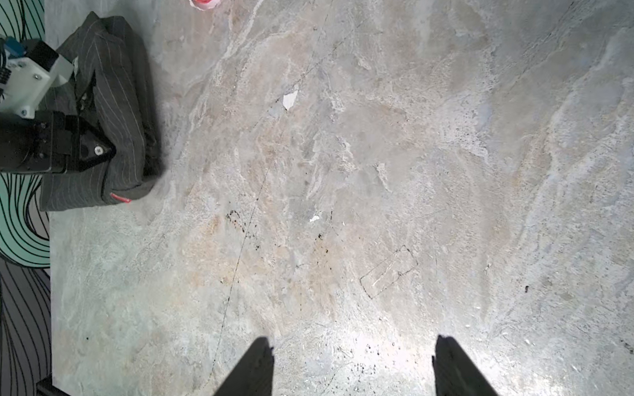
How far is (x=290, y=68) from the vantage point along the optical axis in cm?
31.5

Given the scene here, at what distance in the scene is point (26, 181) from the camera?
0.647m

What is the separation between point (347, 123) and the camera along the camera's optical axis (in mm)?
283

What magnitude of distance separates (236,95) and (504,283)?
306 millimetres

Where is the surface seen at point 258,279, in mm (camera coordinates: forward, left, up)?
(354, 59, -79)

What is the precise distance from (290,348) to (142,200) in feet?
0.934

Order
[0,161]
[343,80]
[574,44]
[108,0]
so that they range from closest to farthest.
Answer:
[574,44], [343,80], [0,161], [108,0]

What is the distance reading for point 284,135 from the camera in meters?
0.325

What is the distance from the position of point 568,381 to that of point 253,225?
0.942ft

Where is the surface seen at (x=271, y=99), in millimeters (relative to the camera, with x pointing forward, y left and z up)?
(331, 44, 96)

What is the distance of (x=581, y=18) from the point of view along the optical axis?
0.605 ft

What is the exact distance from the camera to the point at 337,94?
288 millimetres

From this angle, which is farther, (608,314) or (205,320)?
(205,320)

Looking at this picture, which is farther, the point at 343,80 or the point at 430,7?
the point at 343,80

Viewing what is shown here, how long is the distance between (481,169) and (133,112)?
0.400 metres

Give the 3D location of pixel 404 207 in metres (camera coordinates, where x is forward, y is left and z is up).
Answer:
(0.259, -0.073, -0.007)

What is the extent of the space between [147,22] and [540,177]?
49.6cm

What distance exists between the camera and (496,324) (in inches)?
8.94

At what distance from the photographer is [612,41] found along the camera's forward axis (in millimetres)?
177

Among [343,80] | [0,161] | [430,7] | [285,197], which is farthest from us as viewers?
[0,161]

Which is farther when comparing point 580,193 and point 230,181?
point 230,181

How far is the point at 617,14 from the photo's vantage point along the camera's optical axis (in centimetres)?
17.4
